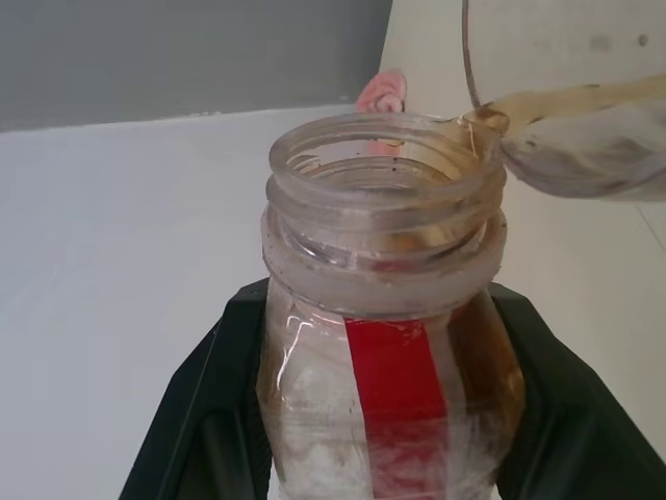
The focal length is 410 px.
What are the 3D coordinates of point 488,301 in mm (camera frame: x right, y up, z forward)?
(26, -8, 72)

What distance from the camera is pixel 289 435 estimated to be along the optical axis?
0.209ft

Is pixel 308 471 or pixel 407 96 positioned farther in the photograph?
pixel 407 96

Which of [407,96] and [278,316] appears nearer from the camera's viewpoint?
[278,316]

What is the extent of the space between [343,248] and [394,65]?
28.45 inches

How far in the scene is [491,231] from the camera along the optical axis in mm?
65

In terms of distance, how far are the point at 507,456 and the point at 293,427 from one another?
1.35 inches

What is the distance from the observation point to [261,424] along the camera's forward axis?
66 millimetres

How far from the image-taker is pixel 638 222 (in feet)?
0.82

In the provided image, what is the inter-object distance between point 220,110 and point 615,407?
96.4cm

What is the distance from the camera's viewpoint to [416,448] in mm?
62

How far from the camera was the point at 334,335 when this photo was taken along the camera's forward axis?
0.06 metres

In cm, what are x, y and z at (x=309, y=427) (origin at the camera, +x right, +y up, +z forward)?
(-0.4, -2.6, 6.2)

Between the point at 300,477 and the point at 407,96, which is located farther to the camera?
the point at 407,96

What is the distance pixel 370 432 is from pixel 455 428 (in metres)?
0.01

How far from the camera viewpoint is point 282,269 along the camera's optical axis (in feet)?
0.22

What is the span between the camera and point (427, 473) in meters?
0.06

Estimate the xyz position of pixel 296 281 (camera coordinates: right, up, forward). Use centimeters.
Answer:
(-0.6, -0.4, 6.5)

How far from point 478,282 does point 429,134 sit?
2.9 centimetres

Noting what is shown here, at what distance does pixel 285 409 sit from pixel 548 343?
43 millimetres

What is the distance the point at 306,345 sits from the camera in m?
0.07
